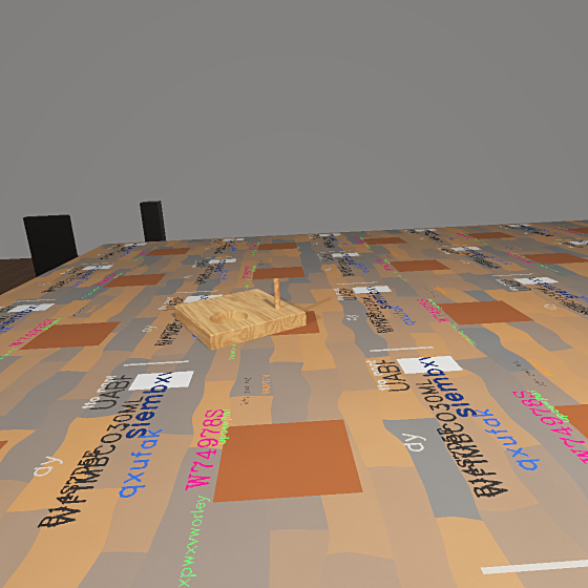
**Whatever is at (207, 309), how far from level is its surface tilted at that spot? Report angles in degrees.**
0°

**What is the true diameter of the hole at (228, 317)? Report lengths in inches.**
1.2 inches

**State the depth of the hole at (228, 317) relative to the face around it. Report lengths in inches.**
0.2 inches

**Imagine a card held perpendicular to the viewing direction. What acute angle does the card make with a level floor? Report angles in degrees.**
73°

